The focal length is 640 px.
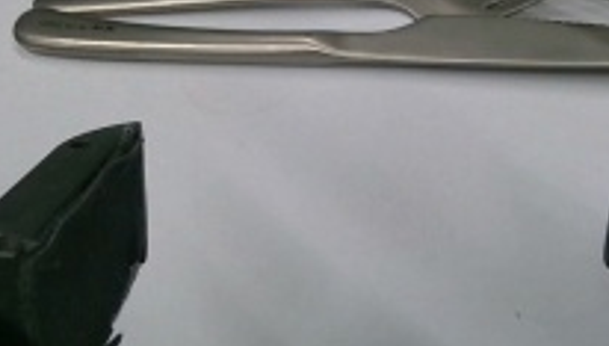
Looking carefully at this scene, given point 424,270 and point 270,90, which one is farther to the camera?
point 270,90

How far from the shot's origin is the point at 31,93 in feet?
0.659

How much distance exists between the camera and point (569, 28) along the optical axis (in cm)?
18.1

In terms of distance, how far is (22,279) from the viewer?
0.208 feet

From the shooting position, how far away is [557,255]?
0.144m

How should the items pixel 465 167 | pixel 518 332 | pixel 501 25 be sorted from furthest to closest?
1. pixel 501 25
2. pixel 465 167
3. pixel 518 332

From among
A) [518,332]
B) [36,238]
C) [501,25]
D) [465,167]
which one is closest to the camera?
[36,238]

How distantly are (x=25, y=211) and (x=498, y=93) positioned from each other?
0.448ft

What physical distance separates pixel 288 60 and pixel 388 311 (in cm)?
8.5

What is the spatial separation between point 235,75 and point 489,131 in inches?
3.01

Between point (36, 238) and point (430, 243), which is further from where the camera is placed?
point (430, 243)

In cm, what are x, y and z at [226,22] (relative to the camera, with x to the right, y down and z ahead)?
(-2.6, -5.0, 20.9)

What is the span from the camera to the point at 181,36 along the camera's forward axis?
201 mm

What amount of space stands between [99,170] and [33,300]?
0.82 inches

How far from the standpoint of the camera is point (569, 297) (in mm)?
138

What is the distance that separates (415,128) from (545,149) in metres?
0.033

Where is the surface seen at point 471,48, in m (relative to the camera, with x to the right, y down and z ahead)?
(0.048, -0.036, 0.183)

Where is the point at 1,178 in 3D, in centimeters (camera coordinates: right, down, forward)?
(-8.5, 0.1, 18.1)

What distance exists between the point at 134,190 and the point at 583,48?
13.9 cm

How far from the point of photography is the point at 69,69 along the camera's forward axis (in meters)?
0.206

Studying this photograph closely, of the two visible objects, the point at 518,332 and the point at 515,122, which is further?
the point at 515,122

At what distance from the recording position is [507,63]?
7.01 inches

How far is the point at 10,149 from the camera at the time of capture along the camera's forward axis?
0.187m
